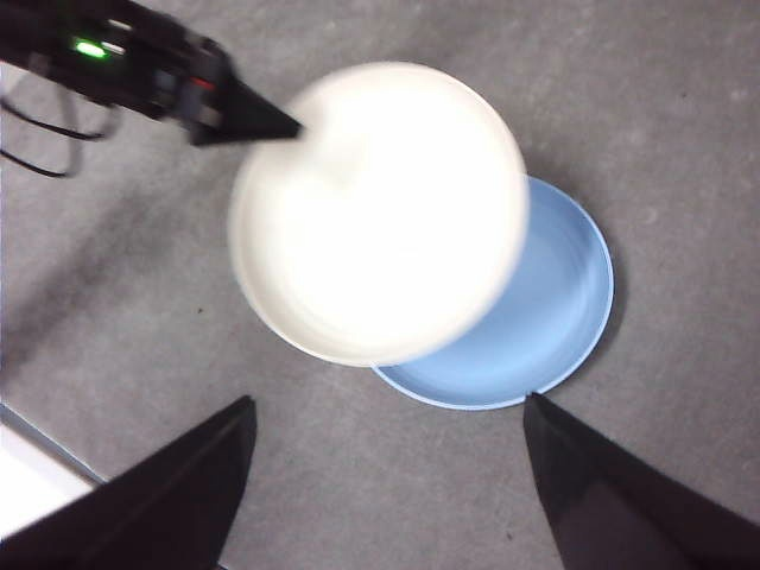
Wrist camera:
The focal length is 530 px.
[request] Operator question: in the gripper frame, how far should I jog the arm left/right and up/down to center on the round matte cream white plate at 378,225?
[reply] The sideways and vertical offset from the gripper's axis to the round matte cream white plate at 378,225 is 1 centimeter to the left and 2 centimeters down.
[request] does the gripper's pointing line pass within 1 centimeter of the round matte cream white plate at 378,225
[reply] Nope.
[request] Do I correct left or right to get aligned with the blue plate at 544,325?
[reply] The lateral correction needed for the blue plate at 544,325 is to the right.
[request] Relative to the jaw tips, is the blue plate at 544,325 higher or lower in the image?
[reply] The blue plate at 544,325 is higher in the image.
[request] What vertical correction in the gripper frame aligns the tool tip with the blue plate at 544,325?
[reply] For the arm to point straight at the blue plate at 544,325, its up/down shift in the gripper's own frame is 10 centimeters down.
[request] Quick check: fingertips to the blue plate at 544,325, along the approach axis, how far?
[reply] The approach-axis offset between the TCP and the blue plate at 544,325 is 25 centimeters.
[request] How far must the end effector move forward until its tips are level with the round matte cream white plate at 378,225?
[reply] To be level with the round matte cream white plate at 378,225, the gripper must still advance 25 centimeters.
